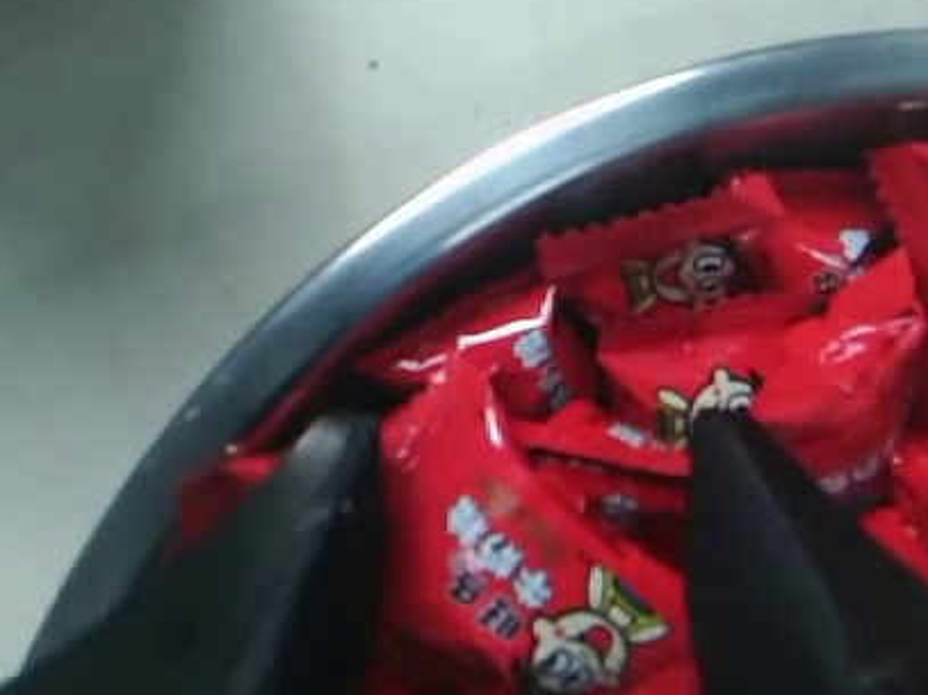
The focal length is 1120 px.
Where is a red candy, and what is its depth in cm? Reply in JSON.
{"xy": [555, 625], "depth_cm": 11.8}
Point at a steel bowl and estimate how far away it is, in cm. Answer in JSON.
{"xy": [803, 103], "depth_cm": 13.6}
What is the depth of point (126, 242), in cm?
16.4
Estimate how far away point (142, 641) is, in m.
0.07
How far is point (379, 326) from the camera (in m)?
0.13
